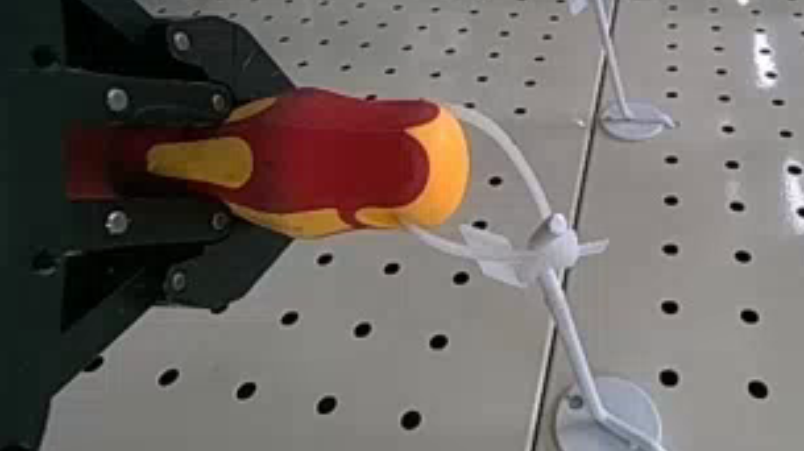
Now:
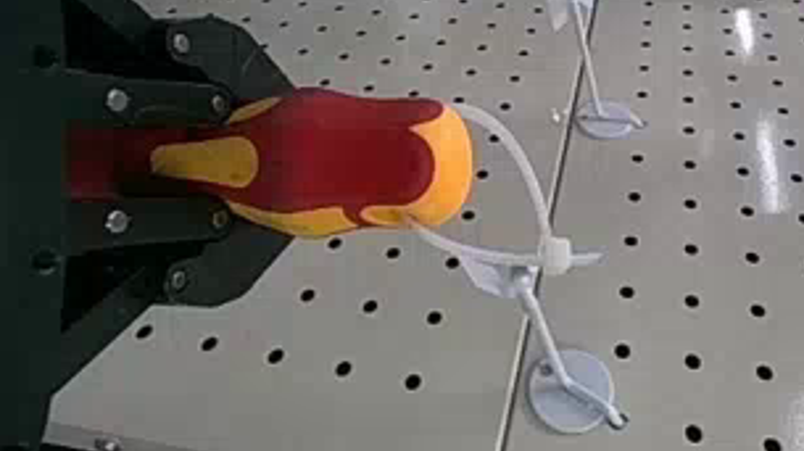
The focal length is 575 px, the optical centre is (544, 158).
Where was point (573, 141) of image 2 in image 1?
[597, 143]
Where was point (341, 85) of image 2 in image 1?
[338, 88]
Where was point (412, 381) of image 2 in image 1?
[410, 419]
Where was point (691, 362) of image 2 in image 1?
[756, 390]
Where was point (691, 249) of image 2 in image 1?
[743, 256]
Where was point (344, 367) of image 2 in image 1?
[327, 403]
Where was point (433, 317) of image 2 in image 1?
[437, 341]
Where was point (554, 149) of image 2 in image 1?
[577, 152]
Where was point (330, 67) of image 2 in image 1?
[331, 77]
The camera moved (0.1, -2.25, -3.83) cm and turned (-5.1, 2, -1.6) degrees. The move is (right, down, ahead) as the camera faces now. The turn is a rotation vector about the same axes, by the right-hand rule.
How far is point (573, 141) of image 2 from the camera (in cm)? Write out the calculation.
In image 1: (597, 143)
Lens distortion: small
With the camera's turn undone = (597, 143) rotated by (5.1, -2, 1.6) degrees = (578, 93)
Shift in y = 93 - 141 = -48 px
Pixels from centre = 93 - 158 = -65 px
Depth = (focal length * move down - pixels from centre * move ahead) / shift = (575 * (-2.25) - (-65) * (-3.83)) / (-48) = (-1293.75 - 248.95) / (-48) = -1542.7 / (-48) = 32.1 cm
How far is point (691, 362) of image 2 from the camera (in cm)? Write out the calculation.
In image 1: (756, 390)
Lens distortion: small
With the camera's turn undone = (756, 390) rotated by (5.1, -2, 1.6) degrees = (722, 335)
Shift in x = 722 - 691 = 31 px
Pixels from centre = 722 - 544 = 178 px
Depth = (focal length * move right - pixels from centre * move ahead) / shift = (575 * 0.1 - 178 * (-3.83)) / 31 = (57.5 - (-681.74)) / 31 = 739.24 / 31 = 23.8 cm
